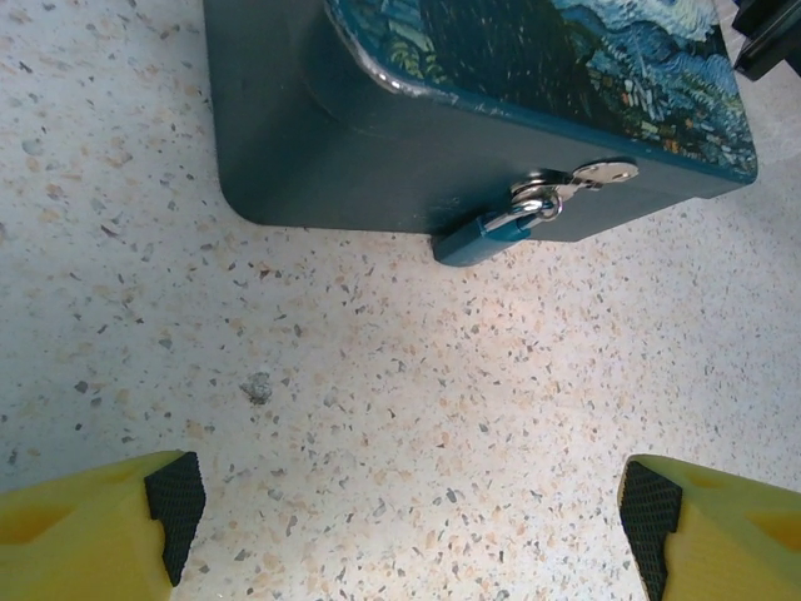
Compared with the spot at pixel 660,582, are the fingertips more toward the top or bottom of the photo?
Top.
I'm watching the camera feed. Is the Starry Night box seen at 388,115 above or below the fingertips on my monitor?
Above.
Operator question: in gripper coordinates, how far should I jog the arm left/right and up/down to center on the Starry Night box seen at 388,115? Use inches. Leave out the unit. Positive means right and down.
-0.2, -2.5
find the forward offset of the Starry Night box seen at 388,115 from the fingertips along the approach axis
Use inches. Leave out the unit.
1.1
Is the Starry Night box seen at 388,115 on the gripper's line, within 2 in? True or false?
False.
